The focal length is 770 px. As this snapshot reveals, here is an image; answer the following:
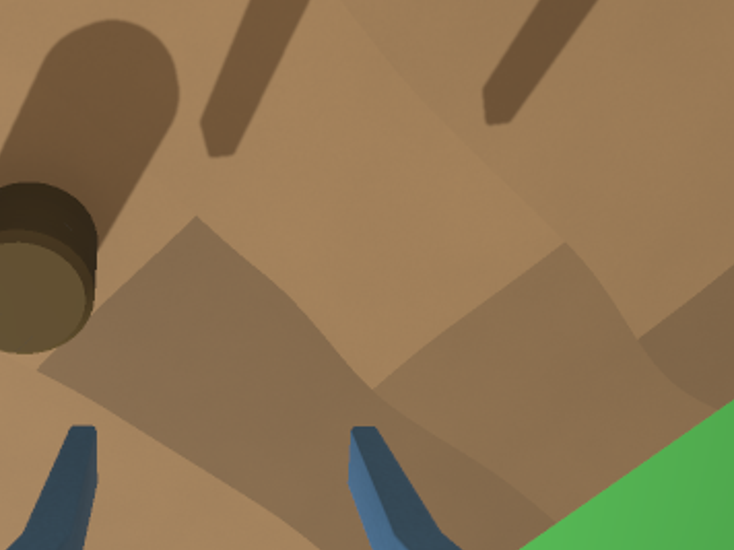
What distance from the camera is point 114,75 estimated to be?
4.94 inches

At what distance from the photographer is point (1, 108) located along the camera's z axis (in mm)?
122

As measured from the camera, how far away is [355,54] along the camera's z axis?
0.136 metres

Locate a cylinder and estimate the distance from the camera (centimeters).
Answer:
(25, 268), 11.6 centimeters

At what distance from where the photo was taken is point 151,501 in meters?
0.178

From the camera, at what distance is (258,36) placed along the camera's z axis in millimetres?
130

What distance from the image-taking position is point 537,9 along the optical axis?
14.2 cm

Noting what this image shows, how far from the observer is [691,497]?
4.558 ft
